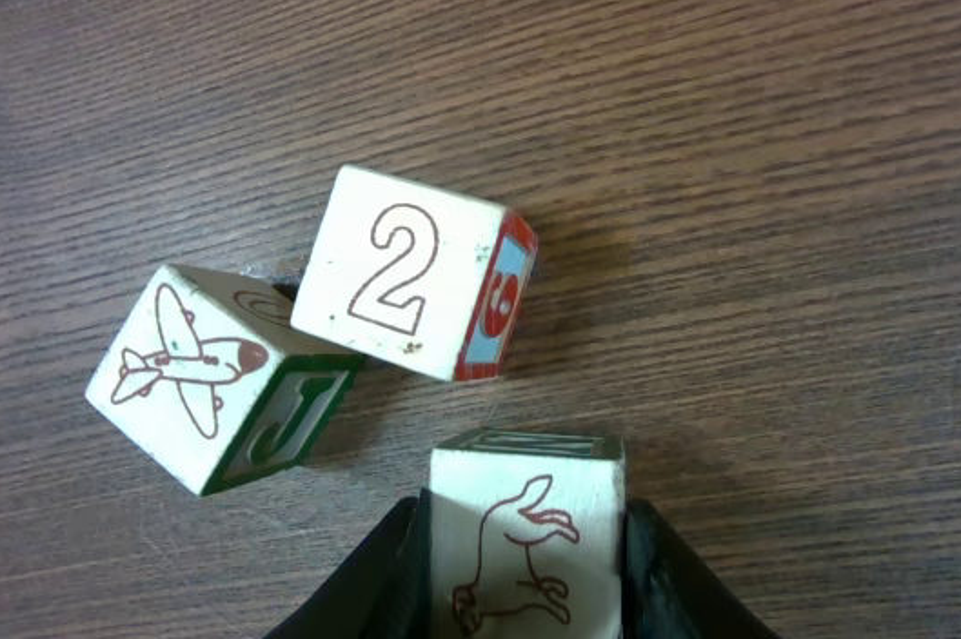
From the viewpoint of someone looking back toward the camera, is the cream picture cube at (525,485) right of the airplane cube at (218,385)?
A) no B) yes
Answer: A
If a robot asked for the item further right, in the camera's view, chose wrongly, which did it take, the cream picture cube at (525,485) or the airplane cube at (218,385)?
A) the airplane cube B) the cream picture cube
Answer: A
